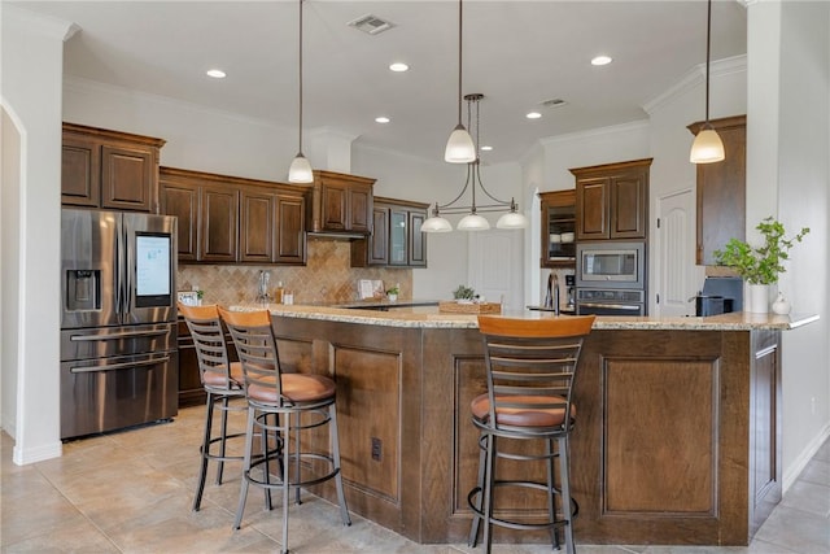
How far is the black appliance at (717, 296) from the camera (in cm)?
377.7
